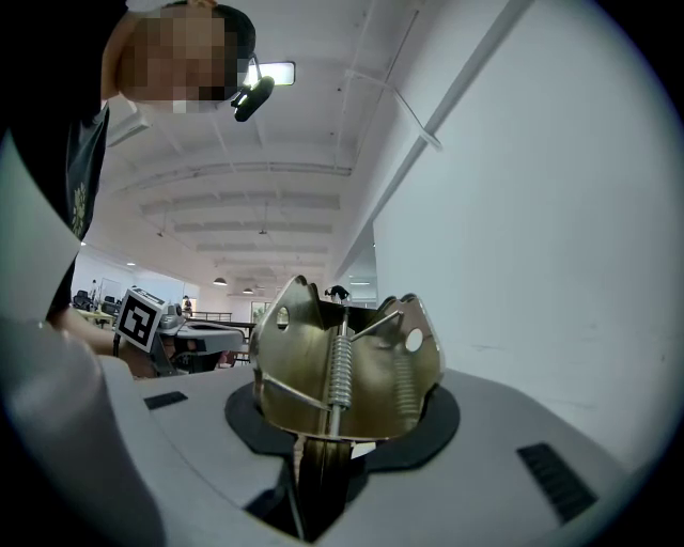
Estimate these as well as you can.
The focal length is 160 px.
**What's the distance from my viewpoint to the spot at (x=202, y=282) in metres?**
around 5.12m

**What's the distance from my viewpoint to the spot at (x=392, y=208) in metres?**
around 1.26m

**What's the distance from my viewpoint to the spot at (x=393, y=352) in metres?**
around 0.10m

